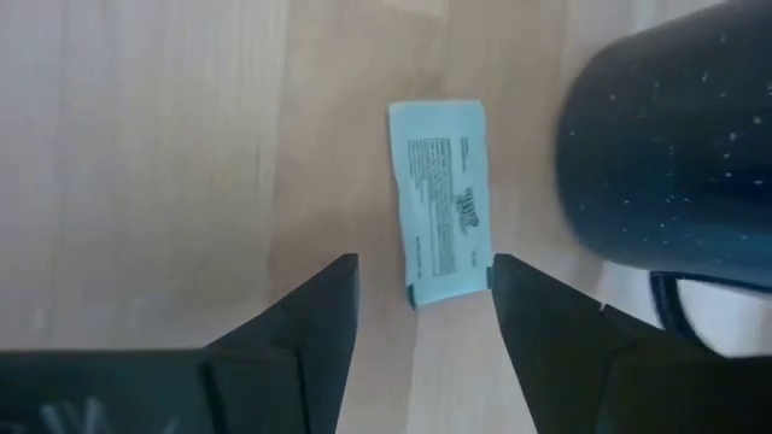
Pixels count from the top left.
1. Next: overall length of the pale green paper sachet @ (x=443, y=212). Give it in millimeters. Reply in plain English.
Tip to tip, the pale green paper sachet @ (x=443, y=212) measures about 64 mm.
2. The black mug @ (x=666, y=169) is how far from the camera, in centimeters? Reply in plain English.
From the lens, the black mug @ (x=666, y=169) is about 10.9 cm away.
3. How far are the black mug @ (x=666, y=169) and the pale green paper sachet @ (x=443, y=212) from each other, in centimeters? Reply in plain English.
The segment joining the black mug @ (x=666, y=169) and the pale green paper sachet @ (x=443, y=212) has a length of 6.4 cm.
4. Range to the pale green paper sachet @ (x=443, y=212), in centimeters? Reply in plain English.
Relative to the camera, the pale green paper sachet @ (x=443, y=212) sits at a depth of 12.8 cm.
